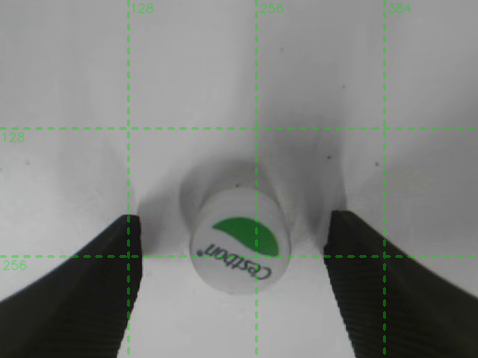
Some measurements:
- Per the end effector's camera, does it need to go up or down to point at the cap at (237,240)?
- up
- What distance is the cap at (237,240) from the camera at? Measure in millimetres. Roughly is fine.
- roughly 95 millimeters
